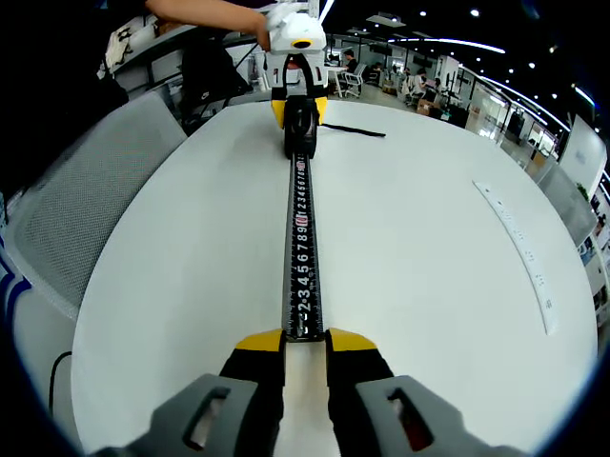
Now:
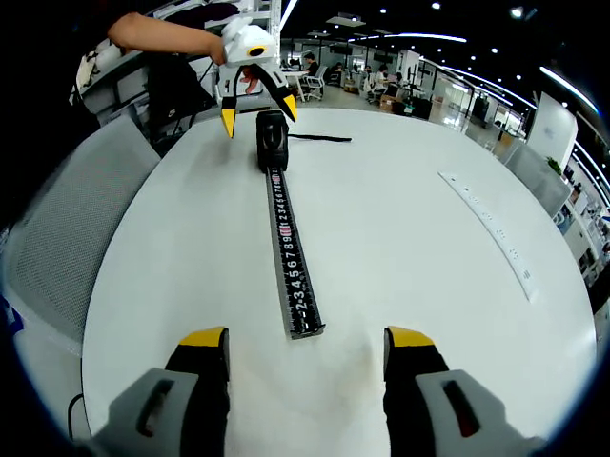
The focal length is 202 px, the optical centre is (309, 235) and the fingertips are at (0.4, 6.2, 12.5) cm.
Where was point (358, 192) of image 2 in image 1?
[387, 190]
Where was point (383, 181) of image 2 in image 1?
[415, 182]
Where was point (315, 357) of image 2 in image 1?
[311, 365]
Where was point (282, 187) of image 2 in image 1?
[306, 174]
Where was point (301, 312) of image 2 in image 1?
[303, 314]
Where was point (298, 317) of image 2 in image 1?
[298, 319]
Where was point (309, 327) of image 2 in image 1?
[308, 331]
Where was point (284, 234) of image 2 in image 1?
[299, 224]
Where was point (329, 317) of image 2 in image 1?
[334, 322]
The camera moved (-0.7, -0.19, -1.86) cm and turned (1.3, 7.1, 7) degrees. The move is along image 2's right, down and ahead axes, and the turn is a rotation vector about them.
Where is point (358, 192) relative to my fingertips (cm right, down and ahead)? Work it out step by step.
Match in image 1: (387, 190)
Lens distortion: small
With the camera's turn undone = (387, 190) rotated by (-1.3, -7.1, -7) degrees = (354, 189)
Parallax in x = 354 - 358 = -4 px, too small to triangulate
Depth by eye ≈ 26.8 cm
Right of the camera ≈ 6.8 cm
Down from the camera ≈ -5.9 cm
From the fingertips = (right, down, depth) - fingertips = (6.8, -5.9, 26.8) - (0.4, 6.2, 12.5) = (6.4, -12.1, 14.3) cm
Between the fingers? no
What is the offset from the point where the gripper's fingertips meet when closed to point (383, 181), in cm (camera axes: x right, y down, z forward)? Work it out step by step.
Match in image 1: (415, 182)
Lens distortion: too large to triangulate
Depth by eye ≈ 29.3 cm
Right of the camera ≈ 11.6 cm
Down from the camera ≈ -8.5 cm
From the fingertips = (right, down, depth) - fingertips = (11.6, -8.5, 29.3) - (0.4, 6.2, 12.5) = (11.2, -14.7, 16.8) cm
Between the fingers? no
